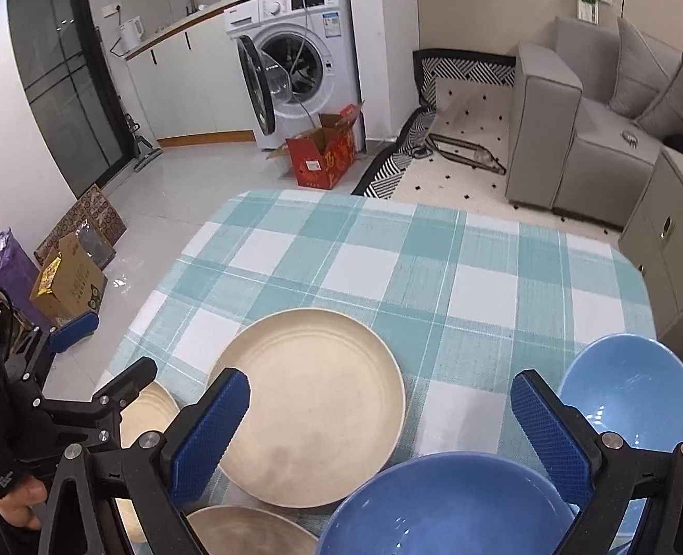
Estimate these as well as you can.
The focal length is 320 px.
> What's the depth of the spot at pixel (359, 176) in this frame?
1331 millimetres
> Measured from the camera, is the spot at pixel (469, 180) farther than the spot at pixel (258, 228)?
yes
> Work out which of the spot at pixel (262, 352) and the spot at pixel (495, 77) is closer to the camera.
the spot at pixel (262, 352)
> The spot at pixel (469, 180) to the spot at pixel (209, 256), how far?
1088 millimetres
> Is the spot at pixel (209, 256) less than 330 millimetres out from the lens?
no
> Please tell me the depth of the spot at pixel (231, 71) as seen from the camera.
1394 millimetres
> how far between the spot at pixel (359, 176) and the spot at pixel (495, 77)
930 millimetres
